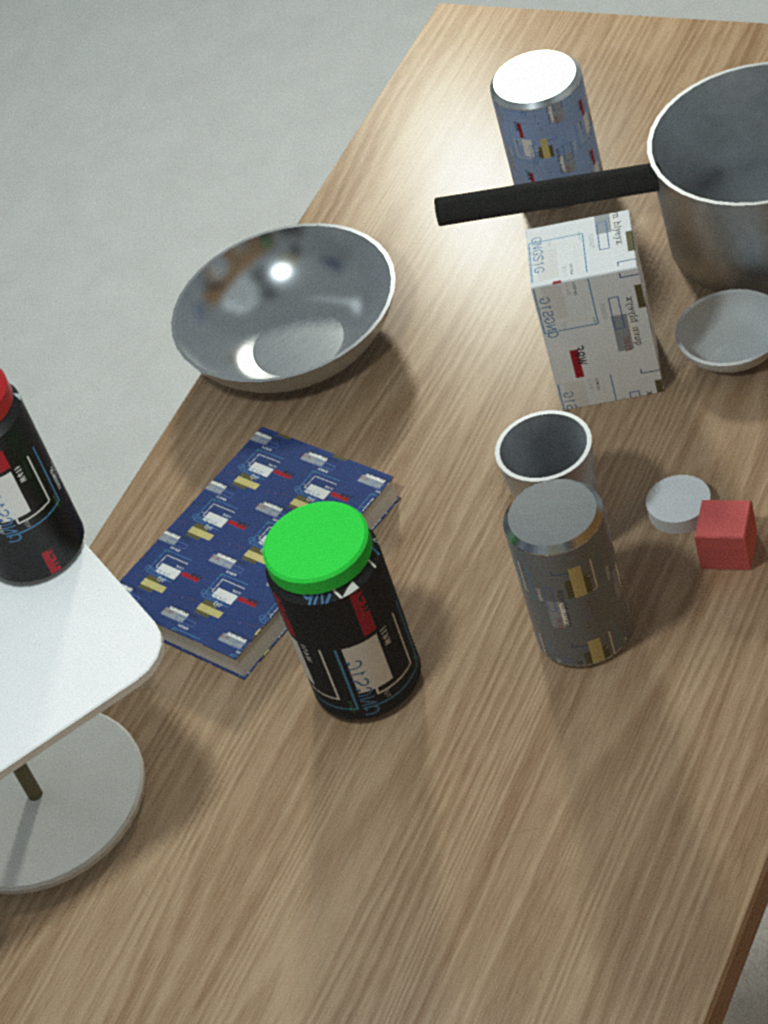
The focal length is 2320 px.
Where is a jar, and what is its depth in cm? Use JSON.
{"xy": [341, 610], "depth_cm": 149.1}
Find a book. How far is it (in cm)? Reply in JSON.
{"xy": [224, 542], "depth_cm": 169.1}
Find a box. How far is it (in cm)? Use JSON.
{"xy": [594, 310], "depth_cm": 166.2}
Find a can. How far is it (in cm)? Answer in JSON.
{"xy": [568, 571], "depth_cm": 148.9}
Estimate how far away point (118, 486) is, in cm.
291.1
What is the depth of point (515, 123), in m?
1.834
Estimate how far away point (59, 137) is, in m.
3.464
